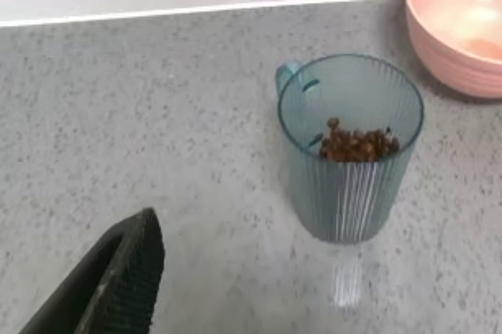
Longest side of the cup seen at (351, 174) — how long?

around 127 mm

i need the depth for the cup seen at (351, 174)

around 295 mm

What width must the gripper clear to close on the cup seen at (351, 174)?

around 74 mm

